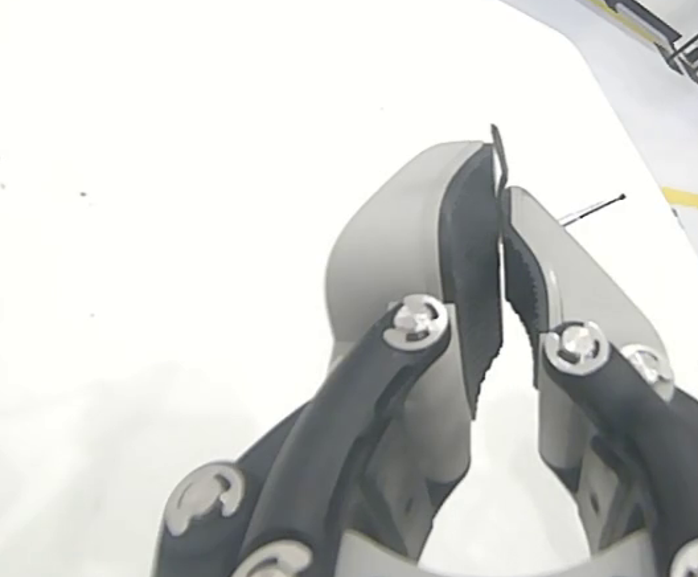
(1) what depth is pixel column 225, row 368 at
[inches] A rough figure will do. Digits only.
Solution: 10
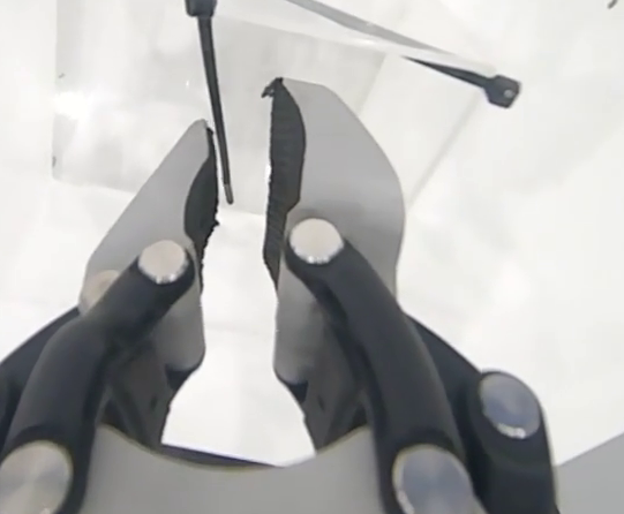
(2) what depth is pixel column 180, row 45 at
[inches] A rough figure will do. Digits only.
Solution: 5
